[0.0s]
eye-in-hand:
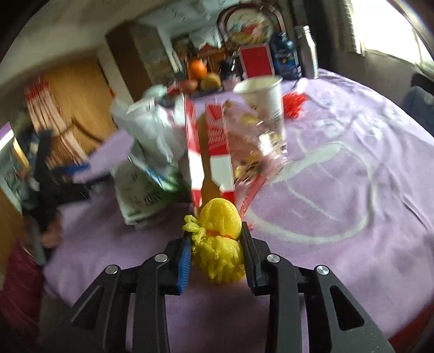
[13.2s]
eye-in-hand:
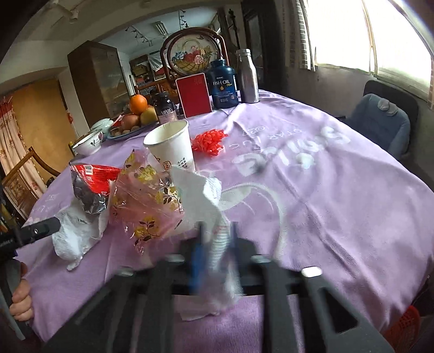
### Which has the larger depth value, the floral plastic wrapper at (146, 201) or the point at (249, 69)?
Probably the point at (249, 69).

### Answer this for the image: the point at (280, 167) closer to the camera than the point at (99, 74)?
Yes

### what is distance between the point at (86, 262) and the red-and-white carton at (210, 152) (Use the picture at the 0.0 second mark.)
approx 7.9in

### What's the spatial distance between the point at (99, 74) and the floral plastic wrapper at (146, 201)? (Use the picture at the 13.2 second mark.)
Roughly 107.7in.

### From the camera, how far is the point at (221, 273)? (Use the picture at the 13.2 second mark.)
3.8in.

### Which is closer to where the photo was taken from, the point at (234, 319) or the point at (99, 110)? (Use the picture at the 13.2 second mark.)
The point at (234, 319), by the look of it.

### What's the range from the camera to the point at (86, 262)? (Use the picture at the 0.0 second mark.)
5.5in, roughly.

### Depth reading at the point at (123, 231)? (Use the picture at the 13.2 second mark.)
Approximately 7.3in.

